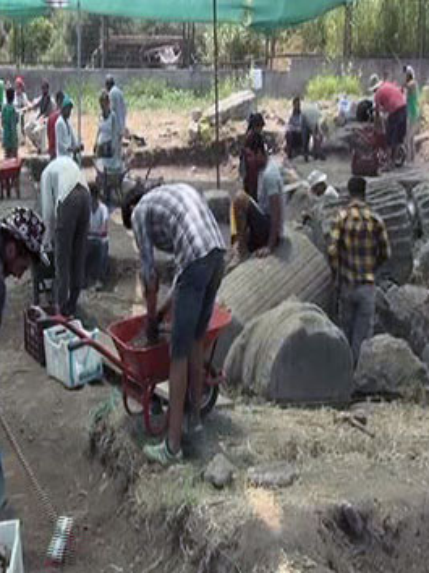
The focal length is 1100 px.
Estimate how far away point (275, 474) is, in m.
5.465
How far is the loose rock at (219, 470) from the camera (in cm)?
549.6
